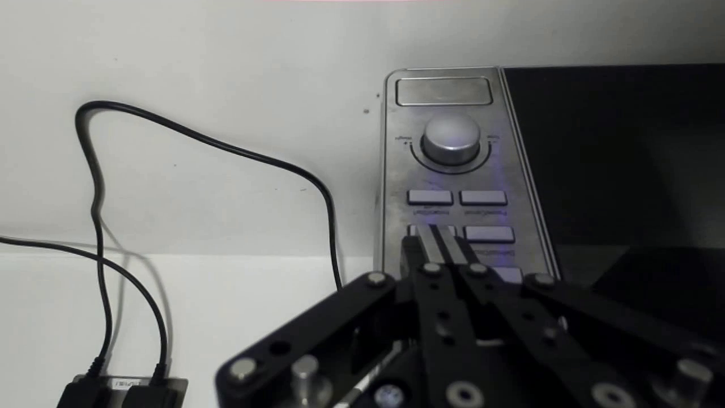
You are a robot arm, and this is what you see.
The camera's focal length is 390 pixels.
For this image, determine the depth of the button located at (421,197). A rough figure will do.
20 centimeters

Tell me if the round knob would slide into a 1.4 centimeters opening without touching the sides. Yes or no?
No

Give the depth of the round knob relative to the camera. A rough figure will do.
21 centimeters

